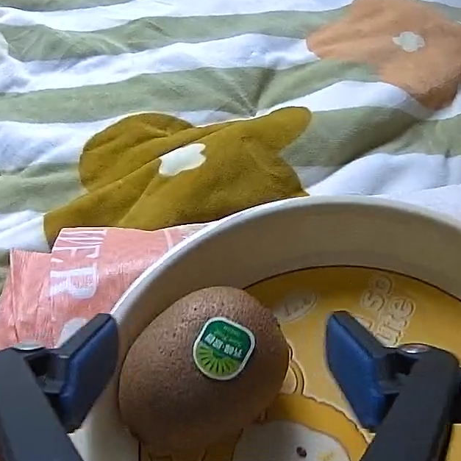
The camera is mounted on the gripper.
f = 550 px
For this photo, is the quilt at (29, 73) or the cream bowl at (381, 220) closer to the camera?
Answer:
The cream bowl
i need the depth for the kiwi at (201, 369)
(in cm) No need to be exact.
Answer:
Approx. 17 centimetres
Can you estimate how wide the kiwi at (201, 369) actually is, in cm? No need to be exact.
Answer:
Approx. 6 centimetres
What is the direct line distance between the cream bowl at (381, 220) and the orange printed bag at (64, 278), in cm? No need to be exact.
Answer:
Approx. 14 centimetres
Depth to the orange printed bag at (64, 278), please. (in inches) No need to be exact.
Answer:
Approx. 9 inches
